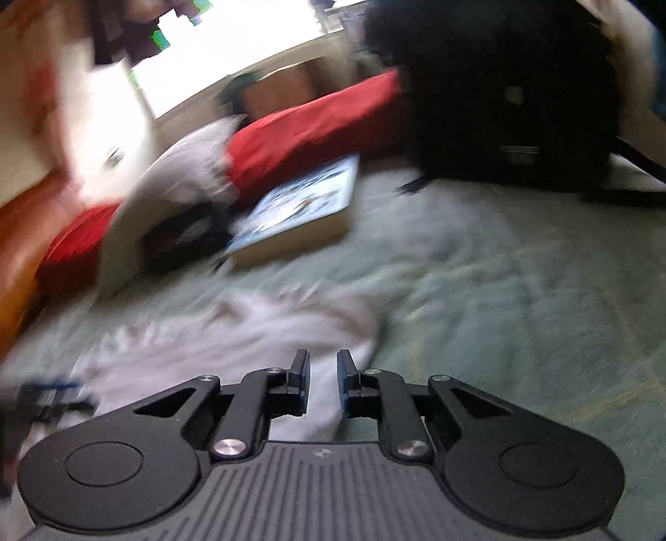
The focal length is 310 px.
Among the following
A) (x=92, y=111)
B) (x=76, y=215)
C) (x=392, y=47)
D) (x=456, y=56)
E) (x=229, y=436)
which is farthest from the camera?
(x=92, y=111)

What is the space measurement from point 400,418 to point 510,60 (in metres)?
0.391

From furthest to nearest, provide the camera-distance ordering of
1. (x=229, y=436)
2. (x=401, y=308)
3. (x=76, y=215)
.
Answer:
(x=76, y=215)
(x=401, y=308)
(x=229, y=436)

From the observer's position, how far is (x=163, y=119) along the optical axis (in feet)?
6.860

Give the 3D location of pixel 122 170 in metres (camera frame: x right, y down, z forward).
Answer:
(-1.437, -0.835, 1.786)

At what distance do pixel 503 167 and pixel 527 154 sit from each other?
38mm

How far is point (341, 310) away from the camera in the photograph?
0.734 feet

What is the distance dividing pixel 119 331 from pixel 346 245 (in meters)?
0.354

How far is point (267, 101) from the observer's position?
4.730 feet

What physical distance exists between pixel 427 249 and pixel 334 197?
0.537 ft

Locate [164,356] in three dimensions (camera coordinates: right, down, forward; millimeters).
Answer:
(-158, 71, 278)

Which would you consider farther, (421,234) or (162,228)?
(162,228)

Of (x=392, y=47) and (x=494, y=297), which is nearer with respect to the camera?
(x=494, y=297)

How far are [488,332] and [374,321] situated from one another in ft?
0.261

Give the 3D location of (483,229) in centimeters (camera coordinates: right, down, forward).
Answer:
(15.4, -5.4, 26.4)

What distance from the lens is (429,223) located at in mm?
307

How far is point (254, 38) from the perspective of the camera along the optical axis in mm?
1726

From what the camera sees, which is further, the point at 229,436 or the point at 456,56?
the point at 456,56

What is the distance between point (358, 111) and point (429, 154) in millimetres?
241

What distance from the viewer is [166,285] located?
478 mm

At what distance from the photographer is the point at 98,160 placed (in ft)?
5.121

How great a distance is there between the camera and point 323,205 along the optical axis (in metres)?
0.387

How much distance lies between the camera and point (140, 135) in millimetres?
1984
